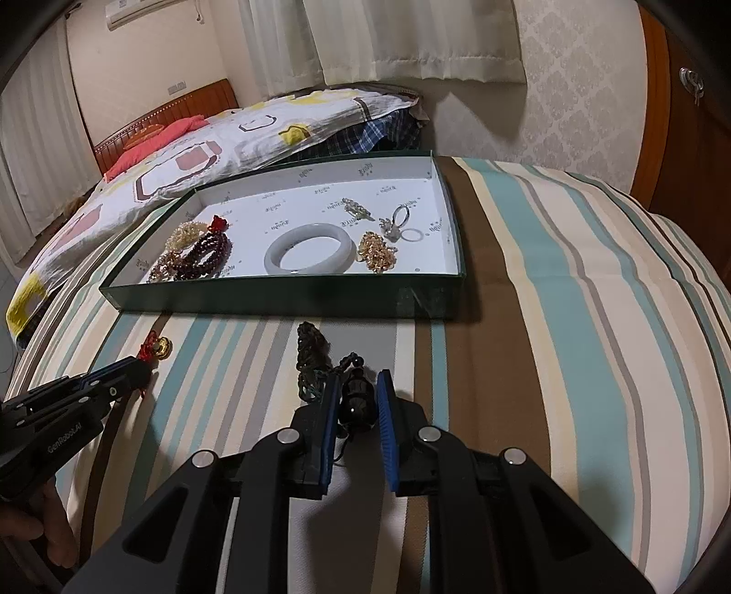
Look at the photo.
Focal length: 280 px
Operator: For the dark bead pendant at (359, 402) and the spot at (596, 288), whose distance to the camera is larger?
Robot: spot at (596, 288)
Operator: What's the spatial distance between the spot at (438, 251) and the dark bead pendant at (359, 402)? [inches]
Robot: 5.4
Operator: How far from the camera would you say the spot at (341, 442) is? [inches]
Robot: 4.8
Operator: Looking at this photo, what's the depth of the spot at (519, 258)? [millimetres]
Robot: 184
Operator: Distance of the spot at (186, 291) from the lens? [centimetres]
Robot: 17.5
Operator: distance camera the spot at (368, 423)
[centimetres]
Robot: 11.0
